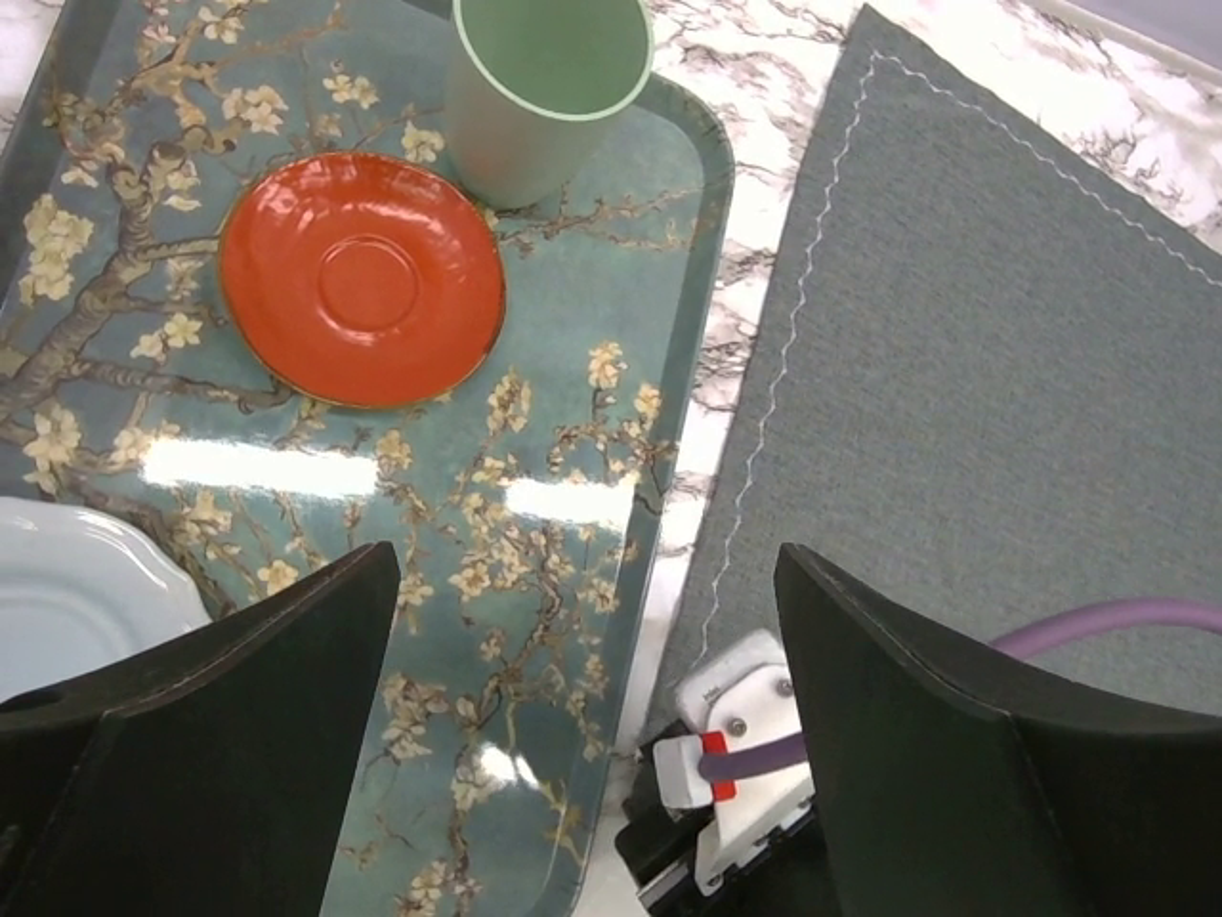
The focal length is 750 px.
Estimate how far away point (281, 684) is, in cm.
10.0
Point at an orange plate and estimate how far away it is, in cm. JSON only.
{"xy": [363, 277], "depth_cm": 33.3}
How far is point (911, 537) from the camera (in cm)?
44.5
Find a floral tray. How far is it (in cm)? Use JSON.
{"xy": [516, 488], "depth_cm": 36.2}
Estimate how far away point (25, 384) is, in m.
0.300
